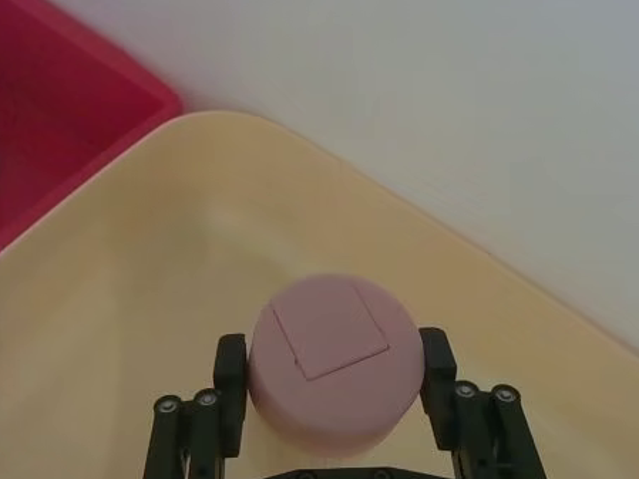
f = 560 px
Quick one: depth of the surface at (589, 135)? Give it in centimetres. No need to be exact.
Approx. 22 centimetres.

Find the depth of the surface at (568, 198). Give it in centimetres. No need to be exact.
Approx. 24 centimetres.

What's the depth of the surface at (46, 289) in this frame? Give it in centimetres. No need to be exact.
Approx. 24 centimetres.

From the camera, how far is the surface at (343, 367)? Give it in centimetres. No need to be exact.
Approx. 15 centimetres.

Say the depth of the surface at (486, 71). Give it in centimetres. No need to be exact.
Approx. 22 centimetres.

